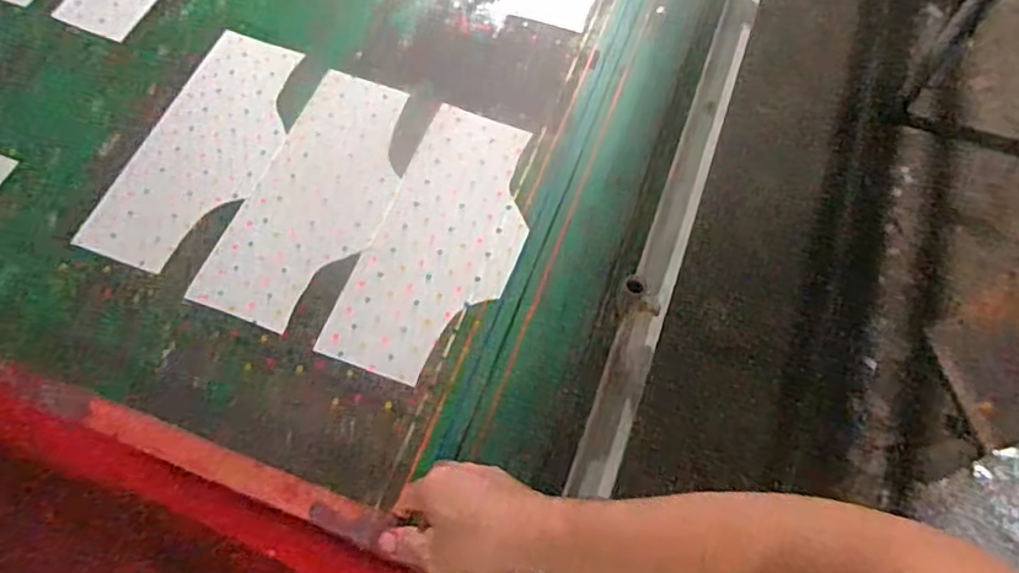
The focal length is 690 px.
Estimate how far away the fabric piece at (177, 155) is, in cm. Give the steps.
Endpoints: (283, 49), (124, 264)
Actual span ~ 30.2 cm
Span in pixels = sqrt((283 - 124)**2 + (264 - 49)**2) = 267 px
Depth = focal length * actual span / span in pixels = 690 * 30.2 / 267 = 78.0 cm
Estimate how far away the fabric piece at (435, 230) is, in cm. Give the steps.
Endpoints: (505, 124), (376, 375)
Actual span ~ 29.6 cm
Span in pixels = sqrt((505 - 376)**2 + (375 - 124)**2) = 282 px
Depth = focal length * actual span / span in pixels = 690 * 29.6 / 282 = 72.4 cm
